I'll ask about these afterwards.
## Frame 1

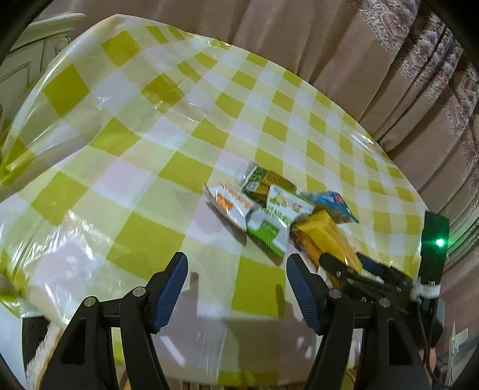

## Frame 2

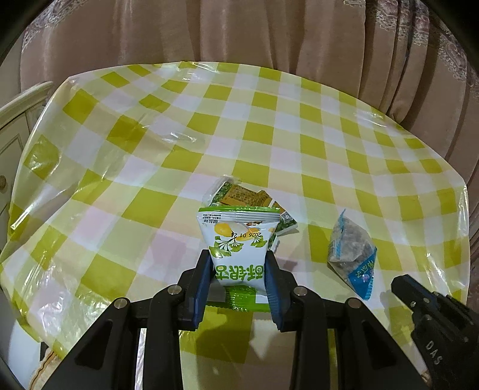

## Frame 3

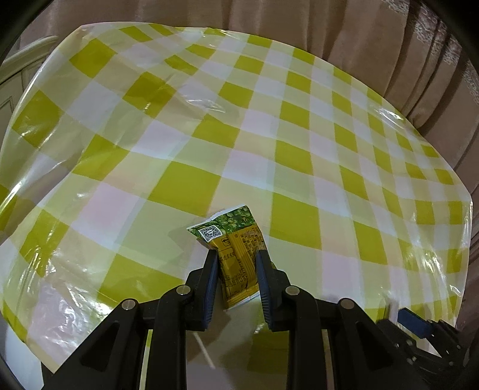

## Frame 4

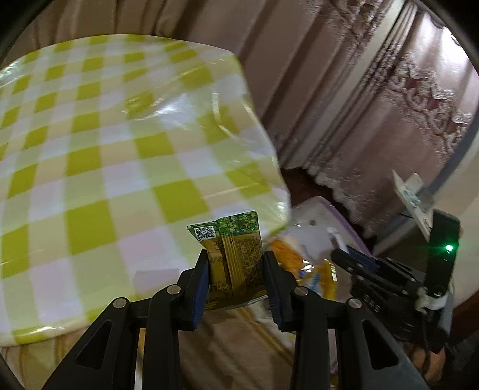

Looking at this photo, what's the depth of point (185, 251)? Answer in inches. 7 inches
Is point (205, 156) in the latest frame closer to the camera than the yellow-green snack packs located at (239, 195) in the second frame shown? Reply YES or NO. NO
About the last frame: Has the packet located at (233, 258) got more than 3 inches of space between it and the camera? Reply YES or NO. YES
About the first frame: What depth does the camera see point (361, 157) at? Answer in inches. 18 inches
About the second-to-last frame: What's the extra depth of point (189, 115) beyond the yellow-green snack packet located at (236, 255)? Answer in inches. 4 inches
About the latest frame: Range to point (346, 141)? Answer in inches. 48 inches
